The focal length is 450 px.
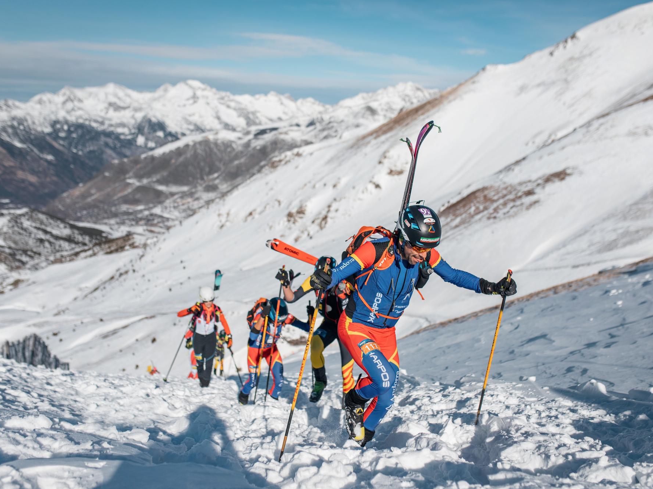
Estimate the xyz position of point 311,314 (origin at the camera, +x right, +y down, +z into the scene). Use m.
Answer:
(-0.31, 1.48, 9.62)

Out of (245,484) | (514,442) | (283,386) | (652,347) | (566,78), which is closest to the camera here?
(245,484)

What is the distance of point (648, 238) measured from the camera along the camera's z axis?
625 inches

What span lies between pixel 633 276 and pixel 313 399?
9.69m

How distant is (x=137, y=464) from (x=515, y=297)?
14110 mm

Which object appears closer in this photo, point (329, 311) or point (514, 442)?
point (514, 442)

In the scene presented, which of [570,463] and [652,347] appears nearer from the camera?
[570,463]

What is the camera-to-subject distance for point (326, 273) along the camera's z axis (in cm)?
577

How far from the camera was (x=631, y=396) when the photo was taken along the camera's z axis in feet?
19.8

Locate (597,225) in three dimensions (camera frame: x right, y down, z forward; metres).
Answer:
(11.21, -0.79, 18.48)

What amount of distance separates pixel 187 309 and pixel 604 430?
29.3 ft

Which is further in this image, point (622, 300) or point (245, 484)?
point (622, 300)

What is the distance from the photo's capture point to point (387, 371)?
5982 mm

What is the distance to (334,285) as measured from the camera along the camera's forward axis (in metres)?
5.86

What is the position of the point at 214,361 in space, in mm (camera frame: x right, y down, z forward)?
(-4304, 4498, 17434)

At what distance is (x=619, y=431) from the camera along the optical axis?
5178 millimetres

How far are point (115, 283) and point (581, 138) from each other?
4707 cm

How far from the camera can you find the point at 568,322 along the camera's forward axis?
1066 cm

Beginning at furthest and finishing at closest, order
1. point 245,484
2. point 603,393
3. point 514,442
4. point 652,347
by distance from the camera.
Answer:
point 652,347 → point 603,393 → point 514,442 → point 245,484

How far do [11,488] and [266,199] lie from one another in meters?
55.3

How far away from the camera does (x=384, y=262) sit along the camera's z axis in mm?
6111

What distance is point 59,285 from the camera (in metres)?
68.4

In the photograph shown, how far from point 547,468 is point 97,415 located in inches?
244
